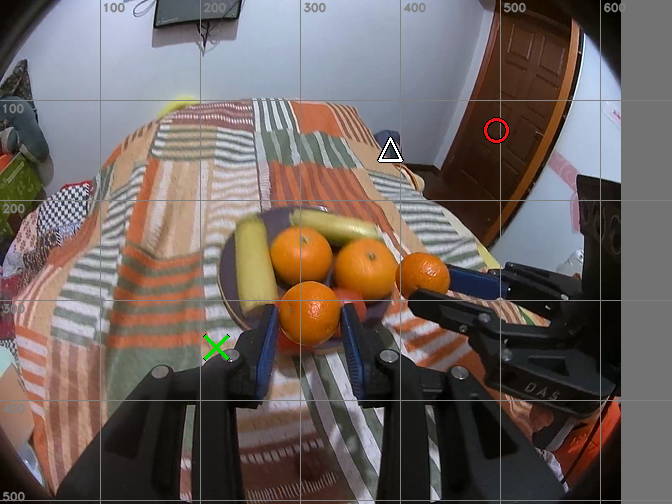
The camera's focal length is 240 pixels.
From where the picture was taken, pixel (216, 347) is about 19.3 cm away.
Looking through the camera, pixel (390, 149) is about 133.4 cm away.
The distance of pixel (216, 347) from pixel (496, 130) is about 217.0 cm.
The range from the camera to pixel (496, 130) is 127.6 cm.
